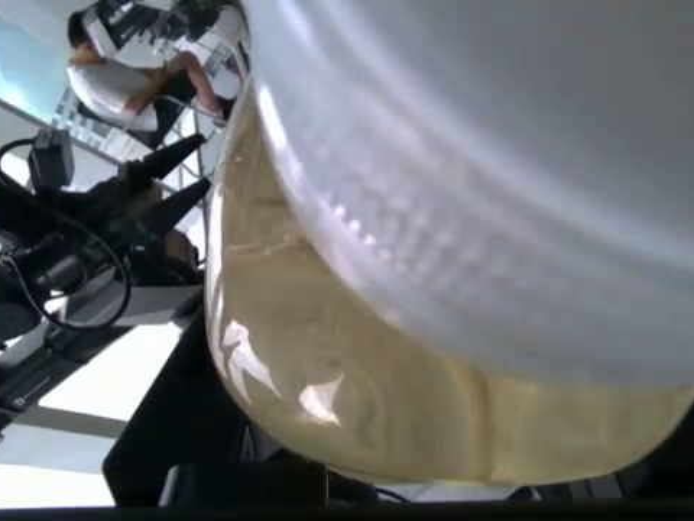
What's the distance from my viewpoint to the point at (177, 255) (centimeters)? 47.7
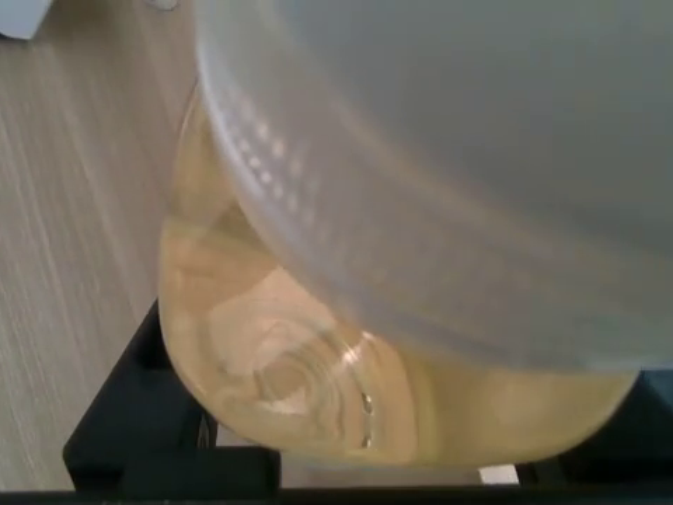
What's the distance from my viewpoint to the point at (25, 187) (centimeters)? 34.1
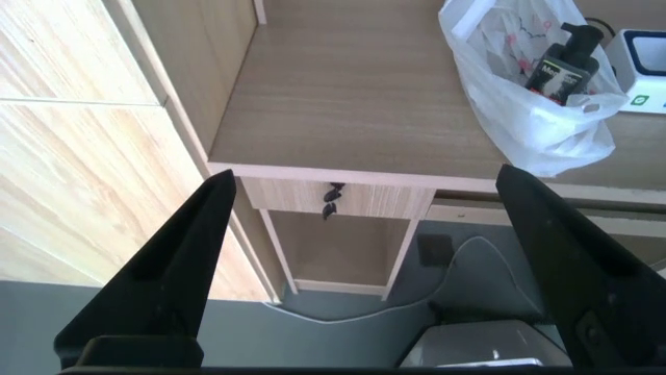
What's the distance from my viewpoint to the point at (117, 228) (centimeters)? 62.8
